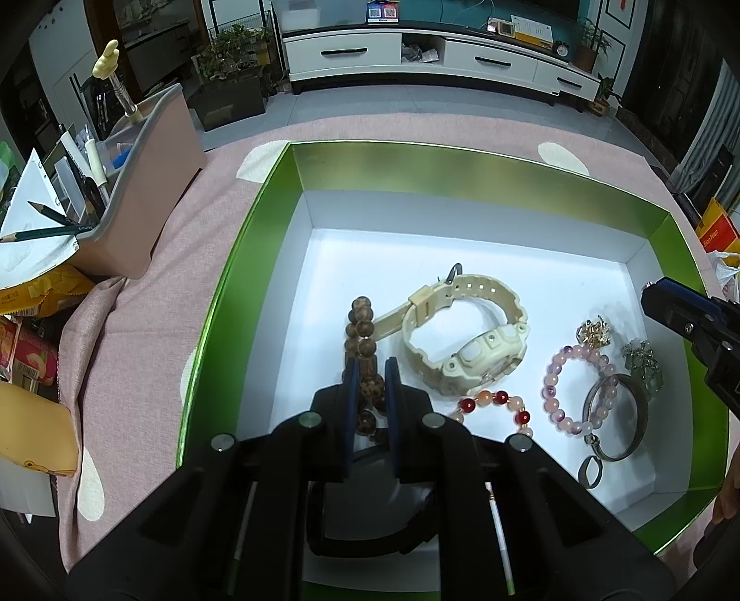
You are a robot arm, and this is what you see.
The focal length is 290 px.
Seen from the camera, the surface at column 138, row 175 lies at a depth of 16 centimeters.
Comparing the surface at column 486, row 241 and the surface at column 553, row 449, the more distant object is the surface at column 486, row 241.
Of the two, the surface at column 392, row 110 and the surface at column 499, row 220, the farther is the surface at column 392, row 110.
From the viewpoint of this photo, the surface at column 263, row 258 is 12 centimeters away.
